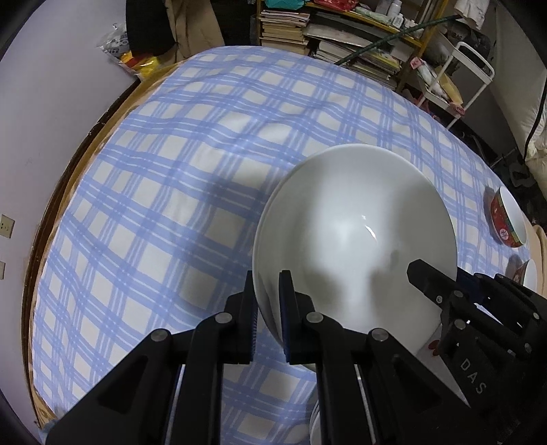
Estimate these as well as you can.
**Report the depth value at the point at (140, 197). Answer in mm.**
191 mm

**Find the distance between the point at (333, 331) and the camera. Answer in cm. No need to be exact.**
7 cm

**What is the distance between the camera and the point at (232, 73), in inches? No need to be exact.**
10 in

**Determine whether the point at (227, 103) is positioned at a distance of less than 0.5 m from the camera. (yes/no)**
yes

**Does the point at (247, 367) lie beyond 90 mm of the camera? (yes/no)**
yes

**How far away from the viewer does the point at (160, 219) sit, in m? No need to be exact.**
0.18 m

